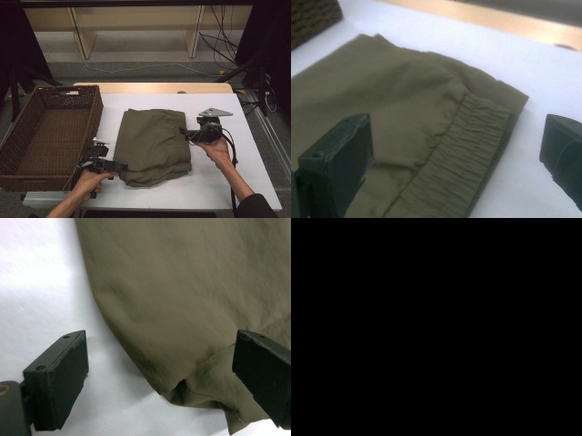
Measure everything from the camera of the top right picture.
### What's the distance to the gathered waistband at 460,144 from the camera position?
Its depth is about 0.189 metres.

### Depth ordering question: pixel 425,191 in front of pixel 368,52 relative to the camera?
Yes.

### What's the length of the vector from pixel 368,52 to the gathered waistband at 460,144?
Just about 0.186 metres.

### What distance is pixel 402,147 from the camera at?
About 0.185 metres.

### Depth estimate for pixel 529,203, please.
Somewhere near 0.179 metres.

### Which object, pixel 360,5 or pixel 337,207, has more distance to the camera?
Pixel 360,5, I'd say.

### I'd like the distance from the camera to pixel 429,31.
About 0.352 metres.

